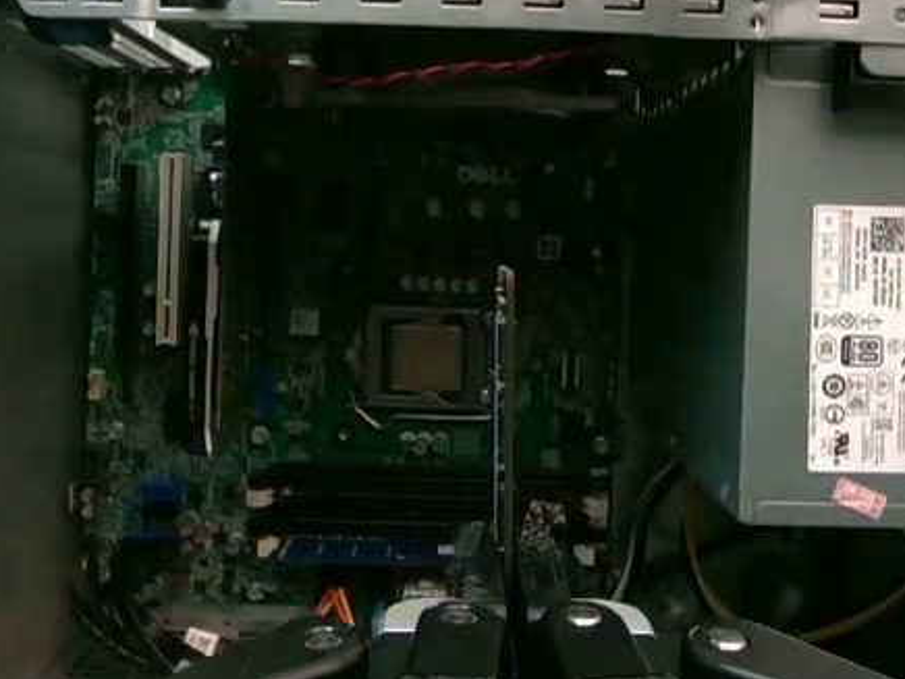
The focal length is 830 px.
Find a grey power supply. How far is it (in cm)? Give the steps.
Location: (870, 331)
Endpoints: (825, 525), (841, 112)
Span in the image = √((841 - 825)² + (525 - 112)²) = 413 px
True span ≈ 12.0 cm
Distance from the camera = focal length × true span / span in the image = 830 × 12.0 / 413 = 24.1 cm
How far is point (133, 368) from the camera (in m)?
0.375
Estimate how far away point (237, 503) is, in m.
0.377
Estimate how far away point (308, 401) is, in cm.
37.8
